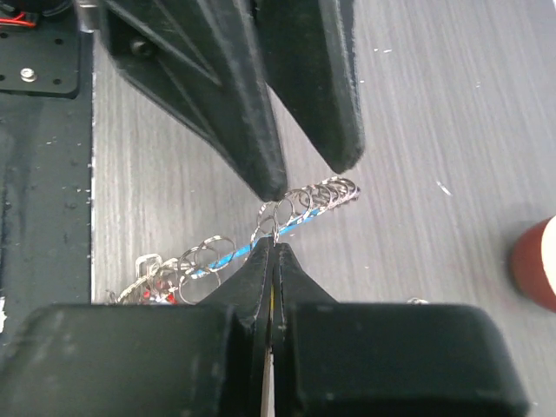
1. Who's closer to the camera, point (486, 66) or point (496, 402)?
Point (496, 402)
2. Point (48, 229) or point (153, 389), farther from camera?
Point (48, 229)
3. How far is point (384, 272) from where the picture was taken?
34.9 centimetres
